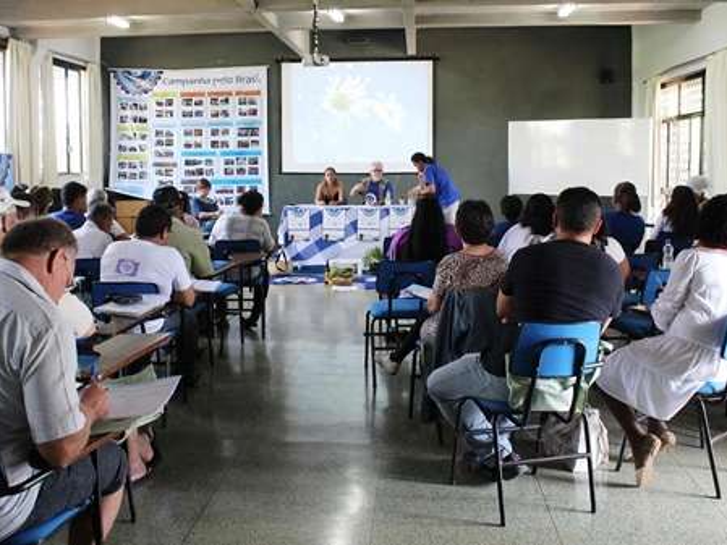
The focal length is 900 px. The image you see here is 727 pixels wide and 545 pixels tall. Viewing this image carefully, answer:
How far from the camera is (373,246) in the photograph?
433 inches

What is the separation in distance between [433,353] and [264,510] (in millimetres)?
1228

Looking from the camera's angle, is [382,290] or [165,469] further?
[382,290]

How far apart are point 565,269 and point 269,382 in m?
2.58

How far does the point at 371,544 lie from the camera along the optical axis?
310cm

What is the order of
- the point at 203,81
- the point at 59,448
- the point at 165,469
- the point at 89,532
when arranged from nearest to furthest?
the point at 59,448 → the point at 89,532 → the point at 165,469 → the point at 203,81

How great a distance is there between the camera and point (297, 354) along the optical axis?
6.20 meters

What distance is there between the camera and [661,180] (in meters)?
12.5

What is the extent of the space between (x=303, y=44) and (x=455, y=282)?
8.57 metres

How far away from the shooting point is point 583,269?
330 cm

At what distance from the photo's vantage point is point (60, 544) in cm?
304

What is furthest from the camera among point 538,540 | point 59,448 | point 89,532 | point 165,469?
point 165,469

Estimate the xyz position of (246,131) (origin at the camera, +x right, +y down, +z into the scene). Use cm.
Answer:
(-174, -210, 1330)

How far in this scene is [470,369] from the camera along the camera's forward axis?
3.54 m

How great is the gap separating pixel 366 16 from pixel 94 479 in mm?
9263

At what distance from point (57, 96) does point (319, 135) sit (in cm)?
373

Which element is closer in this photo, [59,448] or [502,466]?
[59,448]

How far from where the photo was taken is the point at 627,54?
13126mm

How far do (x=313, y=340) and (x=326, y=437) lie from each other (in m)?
2.46

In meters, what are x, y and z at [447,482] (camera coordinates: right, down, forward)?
(0.34, 0.86, 3.70)

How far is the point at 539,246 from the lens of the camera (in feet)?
10.8

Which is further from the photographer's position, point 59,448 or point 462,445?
point 462,445

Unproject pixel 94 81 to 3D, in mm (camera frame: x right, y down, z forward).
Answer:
(-3894, -2771, 12840)
